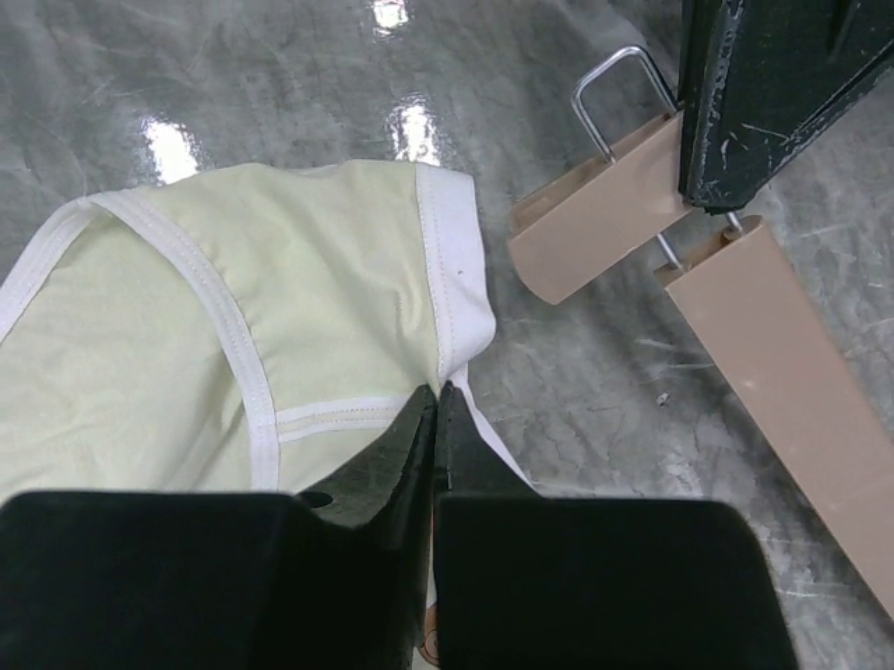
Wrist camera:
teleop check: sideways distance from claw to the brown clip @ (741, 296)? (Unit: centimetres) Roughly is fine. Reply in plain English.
The left/right displacement of the brown clip @ (741, 296) relative to the tool tip is 8cm right.
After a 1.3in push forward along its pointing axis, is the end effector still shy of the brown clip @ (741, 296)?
No
